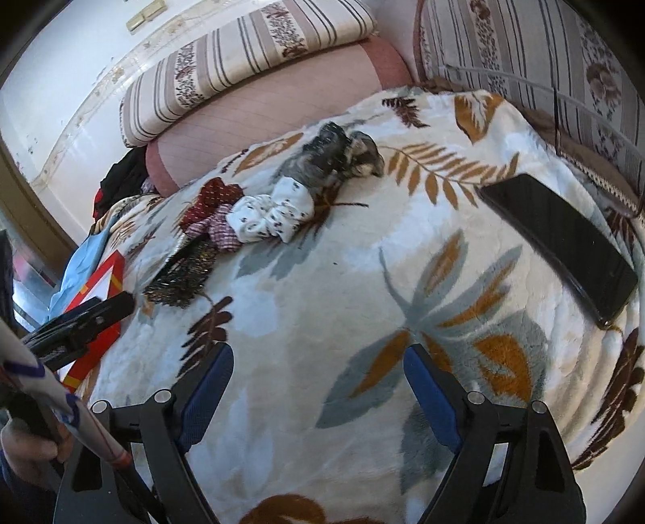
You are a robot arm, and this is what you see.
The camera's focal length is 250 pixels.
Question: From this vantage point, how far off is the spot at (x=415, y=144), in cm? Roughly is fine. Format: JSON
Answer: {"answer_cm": 27}

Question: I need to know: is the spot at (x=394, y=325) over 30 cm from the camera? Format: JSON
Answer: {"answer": false}

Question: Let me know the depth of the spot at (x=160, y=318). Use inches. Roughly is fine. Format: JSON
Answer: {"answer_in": 9}

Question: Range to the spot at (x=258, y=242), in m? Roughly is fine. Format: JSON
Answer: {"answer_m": 0.25}

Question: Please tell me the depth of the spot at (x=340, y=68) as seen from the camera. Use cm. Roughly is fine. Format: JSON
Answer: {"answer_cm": 44}

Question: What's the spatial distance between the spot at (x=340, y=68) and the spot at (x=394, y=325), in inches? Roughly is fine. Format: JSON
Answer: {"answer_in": 24}

